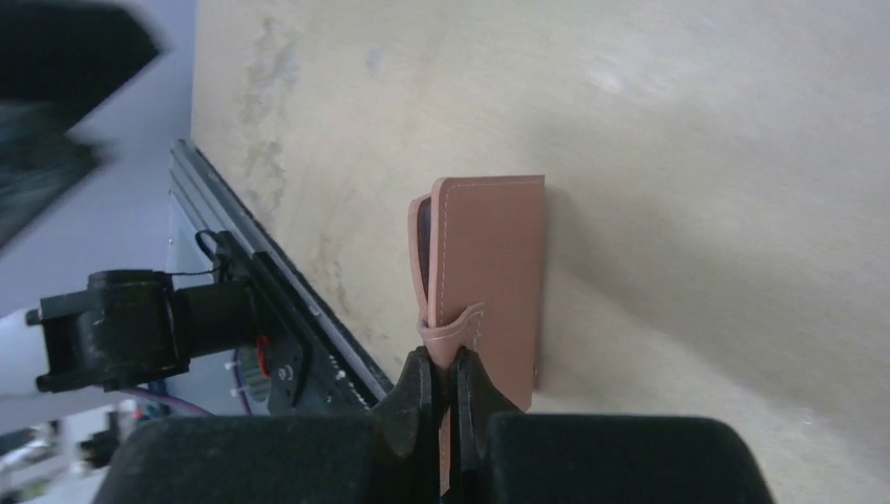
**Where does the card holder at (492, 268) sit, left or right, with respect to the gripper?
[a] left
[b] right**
b

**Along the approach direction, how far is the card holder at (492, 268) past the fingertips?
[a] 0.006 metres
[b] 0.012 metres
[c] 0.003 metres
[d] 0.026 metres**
d

